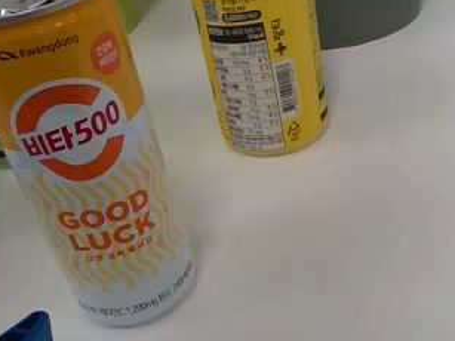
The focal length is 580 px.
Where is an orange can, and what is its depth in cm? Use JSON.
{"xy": [60, 79], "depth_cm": 17.5}
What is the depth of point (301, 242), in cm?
26.4
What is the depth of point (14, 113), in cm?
18.0
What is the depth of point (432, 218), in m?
0.264
